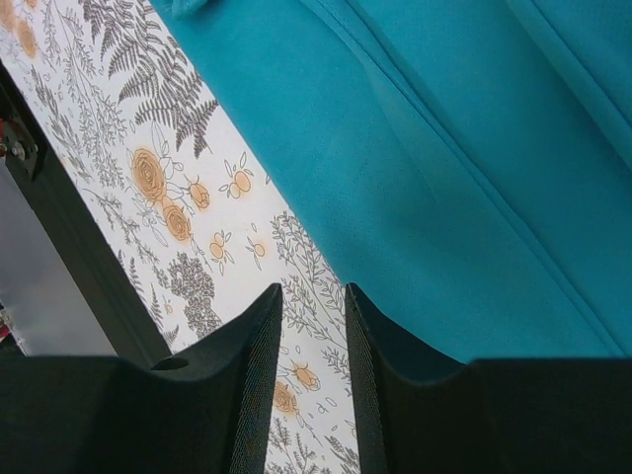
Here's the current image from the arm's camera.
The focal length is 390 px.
Suppose you trimmed away the right half of the picture. Would most of the teal cloth at x=444, y=140 remain?
Answer: no
Pushing the teal cloth at x=444, y=140 from its right side in the image, would it travel toward the middle or the edge of the photo?
Answer: the middle
